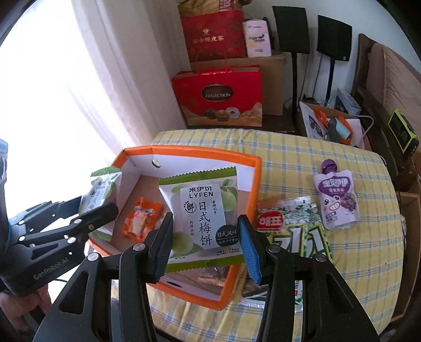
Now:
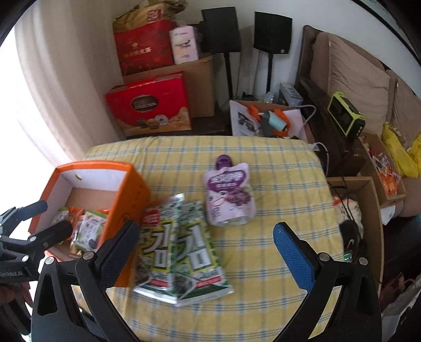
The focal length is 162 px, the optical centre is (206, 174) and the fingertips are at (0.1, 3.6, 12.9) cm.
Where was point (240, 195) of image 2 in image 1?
[350, 201]
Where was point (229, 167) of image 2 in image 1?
[335, 172]
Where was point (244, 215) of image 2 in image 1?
[355, 220]
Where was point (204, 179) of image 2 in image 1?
[314, 182]
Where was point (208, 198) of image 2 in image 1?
[324, 202]
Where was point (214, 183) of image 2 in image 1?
[326, 187]
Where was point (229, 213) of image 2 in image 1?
[345, 217]
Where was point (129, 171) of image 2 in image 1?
[257, 165]
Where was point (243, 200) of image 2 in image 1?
[352, 206]
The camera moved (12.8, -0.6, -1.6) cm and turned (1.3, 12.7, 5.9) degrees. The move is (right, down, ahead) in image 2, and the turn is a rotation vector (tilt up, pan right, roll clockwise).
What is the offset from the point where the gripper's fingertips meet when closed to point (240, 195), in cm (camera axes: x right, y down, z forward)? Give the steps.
Same point in image 1: (350, 201)
Lens distortion: too large to triangulate
Depth by eye ≈ 22.9 cm
Right of the camera ≈ 5.0 cm
Down from the camera ≈ 3.0 cm
From the fingertips = (right, down, depth) − fingertips = (5.0, 3.0, 22.9) − (0.1, 3.6, 12.9) = (4.9, -0.6, 10.0) cm
Between the fingers? no
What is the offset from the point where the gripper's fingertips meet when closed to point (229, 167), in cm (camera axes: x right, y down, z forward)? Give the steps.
Same point in image 1: (335, 172)
Lens distortion: too large to triangulate
Depth by eye ≈ 27.0 cm
Right of the camera = (x − centre x) × depth ÷ focal length = (229 − 206) × 27.0 ÷ 162 = 3.8 cm
Down from the camera = (y − centre y) × depth ÷ focal length = (167 − 174) × 27.0 ÷ 162 = -1.2 cm
From the fingertips = (right, down, depth) − fingertips = (3.8, -1.2, 27.0) − (0.1, 3.6, 12.9) = (3.7, -4.8, 14.1) cm
Between the fingers? no
